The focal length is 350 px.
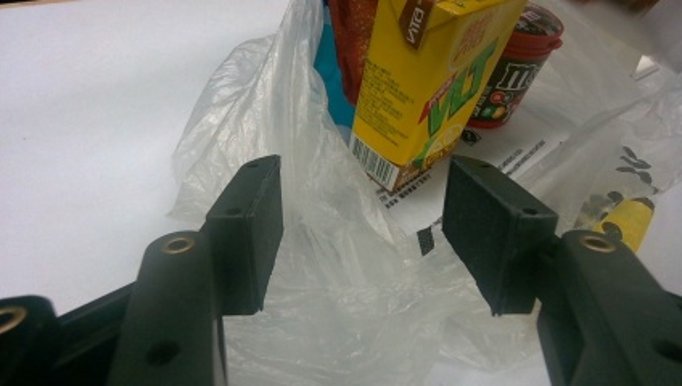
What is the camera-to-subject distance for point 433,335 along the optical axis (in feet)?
0.501

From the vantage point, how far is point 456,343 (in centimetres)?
15.7

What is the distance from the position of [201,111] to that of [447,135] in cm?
14.3

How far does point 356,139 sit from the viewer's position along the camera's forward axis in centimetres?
20.9

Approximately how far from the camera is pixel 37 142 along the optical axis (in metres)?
0.204

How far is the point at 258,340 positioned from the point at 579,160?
18.7 cm

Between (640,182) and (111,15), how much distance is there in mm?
417

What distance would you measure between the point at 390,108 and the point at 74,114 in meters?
0.202

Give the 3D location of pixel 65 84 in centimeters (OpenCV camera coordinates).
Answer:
(-19.3, -7.6, 24.1)

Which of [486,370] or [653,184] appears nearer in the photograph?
[486,370]

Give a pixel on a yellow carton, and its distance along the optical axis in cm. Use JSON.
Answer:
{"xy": [427, 82], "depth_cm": 15.8}

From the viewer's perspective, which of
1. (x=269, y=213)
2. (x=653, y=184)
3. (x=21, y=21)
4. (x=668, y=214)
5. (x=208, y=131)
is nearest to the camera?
(x=269, y=213)

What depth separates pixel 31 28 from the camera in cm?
27.9

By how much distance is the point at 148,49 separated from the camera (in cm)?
28.4

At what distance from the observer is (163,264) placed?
0.068 metres

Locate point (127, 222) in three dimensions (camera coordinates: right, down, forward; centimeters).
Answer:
(-11.0, 1.5, 17.9)

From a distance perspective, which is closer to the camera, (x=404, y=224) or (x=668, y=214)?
(x=404, y=224)

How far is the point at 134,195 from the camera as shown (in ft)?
0.625
